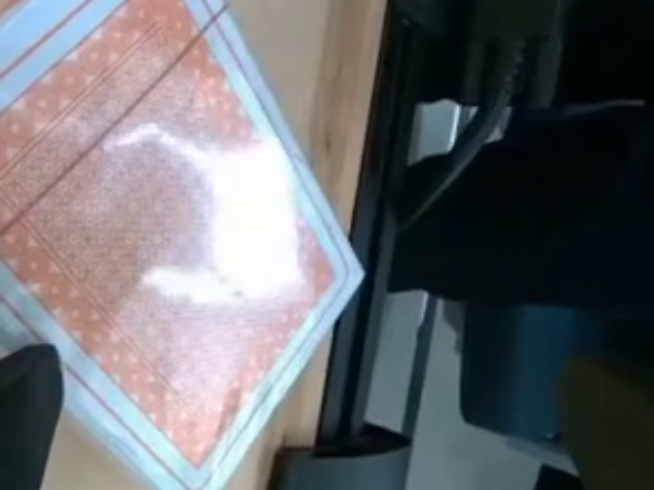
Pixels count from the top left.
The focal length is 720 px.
### From this vantage point, how far off is the card pack near (98,205)? Give it in cm. Leave out the unit.
11.8

### From the camera, how far is pixel (193,158)? Give it in cm. Leave out the unit.
13.4

### Work out how far pixel (331,165) is from the camera's viewpoint. Give it in cm. Leave out the unit.
17.9

### Distance of pixel (89,453) from the lens? Give it in cm. Leave out the unit.
13.5

### Report the depth value at pixel (156,111). Give it in cm. Leave out the unit.
12.5

### need distance pixel (89,453) to the card pack near (98,205)
Give it in cm. Leave out the unit.
5.1

